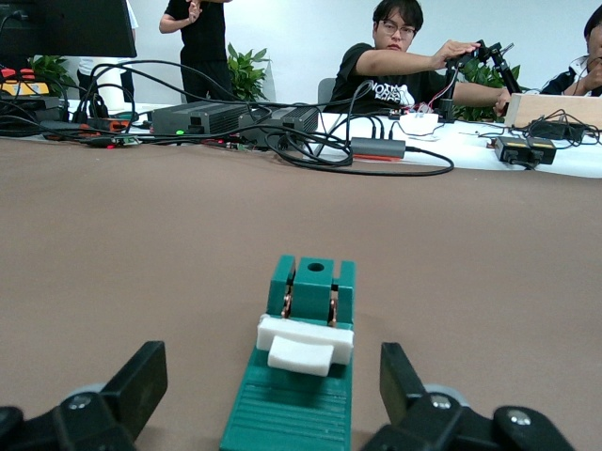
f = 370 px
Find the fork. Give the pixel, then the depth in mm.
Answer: I'd need a view that shows the fork, and this one doesn't.
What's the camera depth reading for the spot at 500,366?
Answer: Around 191 mm.
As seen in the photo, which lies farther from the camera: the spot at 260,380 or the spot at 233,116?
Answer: The spot at 233,116 is the more distant one.
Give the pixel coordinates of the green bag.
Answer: There isn't a green bag in this view.
